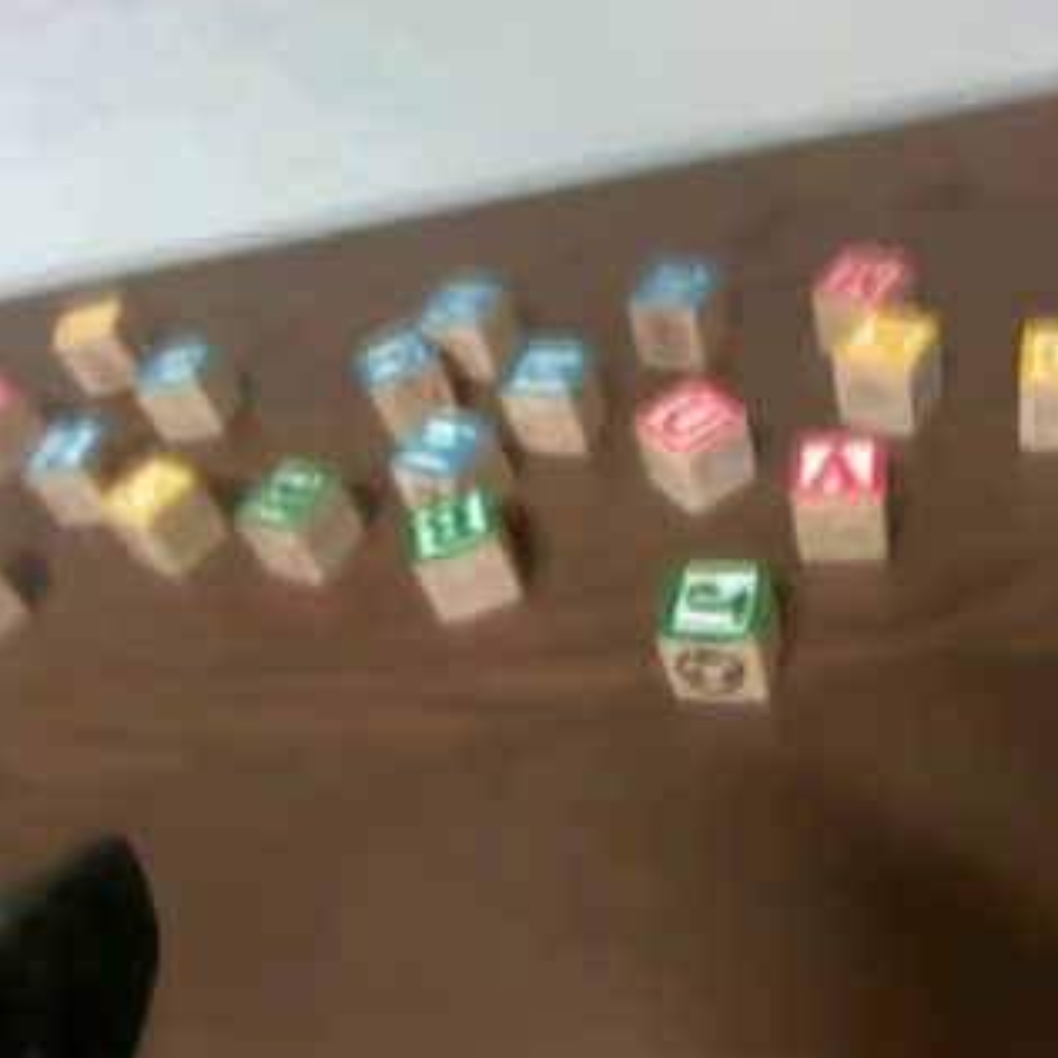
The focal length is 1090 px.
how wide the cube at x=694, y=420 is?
approximately 39 mm
